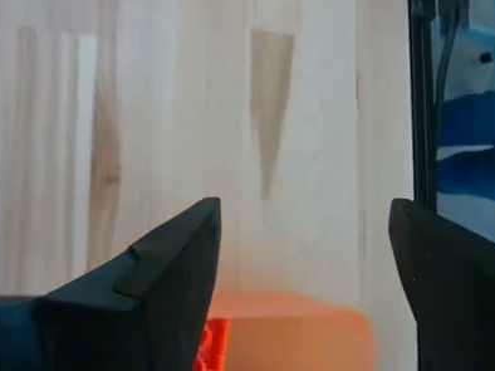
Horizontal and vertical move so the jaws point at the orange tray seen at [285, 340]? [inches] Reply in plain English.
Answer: You'd go 0.1in left and 6.1in down.
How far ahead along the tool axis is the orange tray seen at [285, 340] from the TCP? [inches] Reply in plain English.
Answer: Around 4.4in forward.
